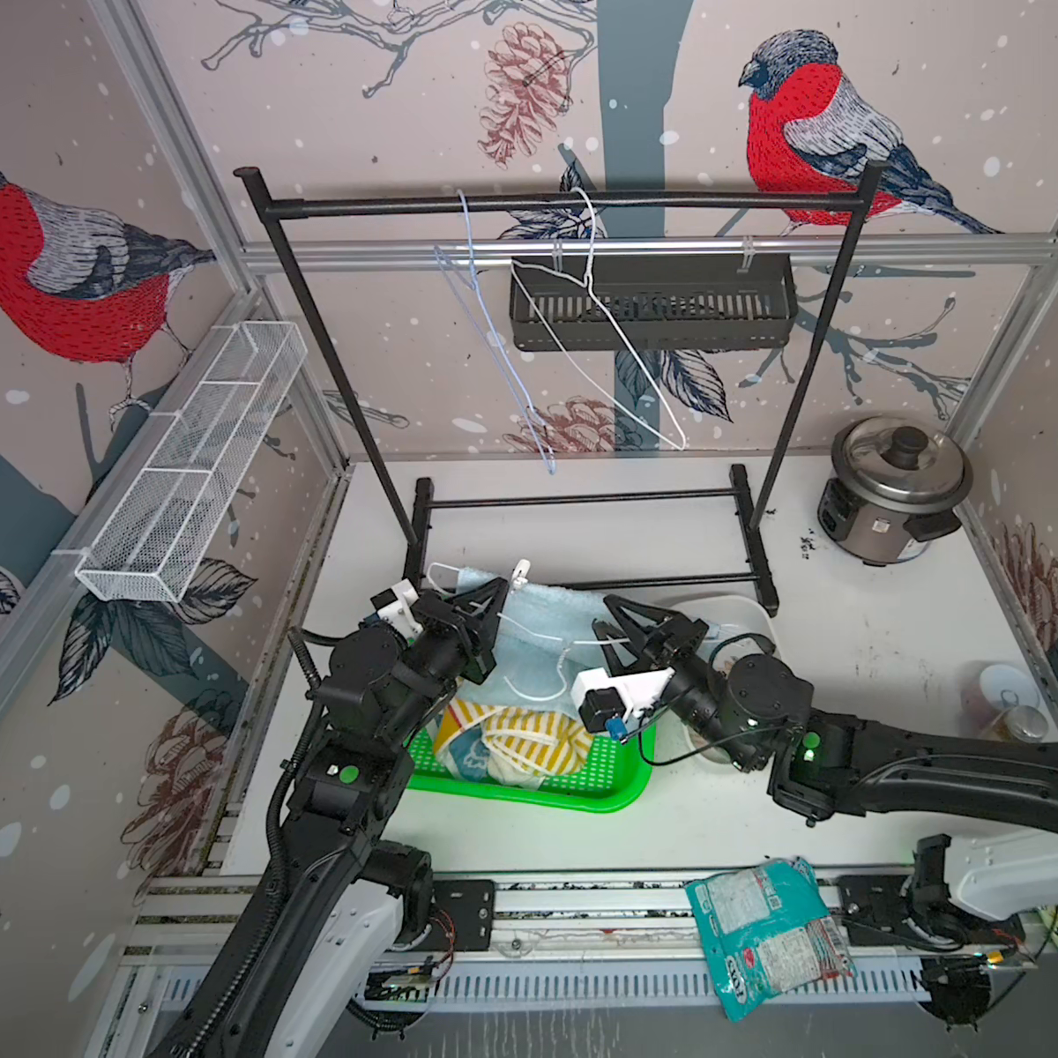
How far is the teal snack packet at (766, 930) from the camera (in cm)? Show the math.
Opposite edges: (705, 953), (828, 908)
Physical size ~ 14.8 cm
Size in the image = sqrt((828 - 705)**2 + (953 - 908)**2) = 131 px
Focal length ~ 640 px
Depth = focal length * physical size / size in the image = 640 * 14.8 / 131 = 72.3 cm
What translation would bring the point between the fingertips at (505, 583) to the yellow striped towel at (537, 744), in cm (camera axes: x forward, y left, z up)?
9.1, -2.6, -21.7
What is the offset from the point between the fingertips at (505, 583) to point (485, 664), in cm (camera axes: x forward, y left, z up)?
-5.5, 1.2, -7.9
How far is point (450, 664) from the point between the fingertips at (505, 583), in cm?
12.1
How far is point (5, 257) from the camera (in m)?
0.612
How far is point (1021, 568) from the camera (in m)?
1.063
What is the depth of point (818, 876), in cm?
77.7
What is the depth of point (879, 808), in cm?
53.1
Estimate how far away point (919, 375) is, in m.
1.161
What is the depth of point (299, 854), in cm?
49.7
